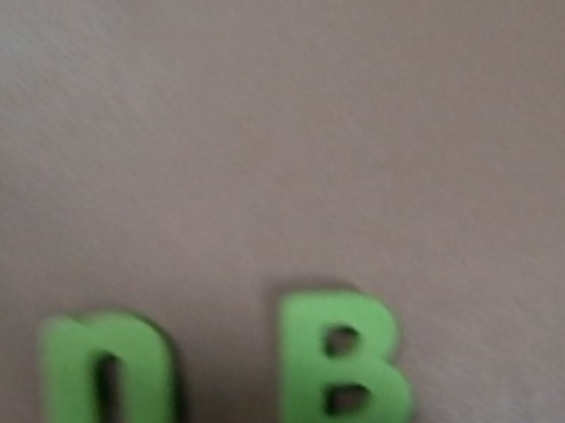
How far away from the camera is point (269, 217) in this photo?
0.17m

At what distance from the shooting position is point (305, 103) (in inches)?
6.65

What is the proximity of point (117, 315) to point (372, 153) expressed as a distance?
62 mm

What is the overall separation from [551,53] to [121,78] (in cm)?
8.9

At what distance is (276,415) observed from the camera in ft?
0.55

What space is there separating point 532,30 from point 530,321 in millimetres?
61

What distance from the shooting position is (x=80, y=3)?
166mm

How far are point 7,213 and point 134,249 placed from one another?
26 millimetres

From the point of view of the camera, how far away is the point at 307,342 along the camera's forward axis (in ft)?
0.54

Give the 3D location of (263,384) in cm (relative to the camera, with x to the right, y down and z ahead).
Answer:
(-0.4, 3.7, 16.8)

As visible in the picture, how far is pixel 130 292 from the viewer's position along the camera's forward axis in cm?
16.6

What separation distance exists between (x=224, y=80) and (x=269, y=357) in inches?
2.27

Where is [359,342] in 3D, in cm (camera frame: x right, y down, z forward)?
(1.6, 2.7, 16.6)

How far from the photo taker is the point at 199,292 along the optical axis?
16.7 centimetres

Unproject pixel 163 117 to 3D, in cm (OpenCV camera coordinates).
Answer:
(-2.4, -1.9, 16.7)

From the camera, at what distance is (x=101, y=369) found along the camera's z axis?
0.17 metres

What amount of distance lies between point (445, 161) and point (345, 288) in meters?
0.03

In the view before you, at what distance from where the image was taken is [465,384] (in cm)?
17.0
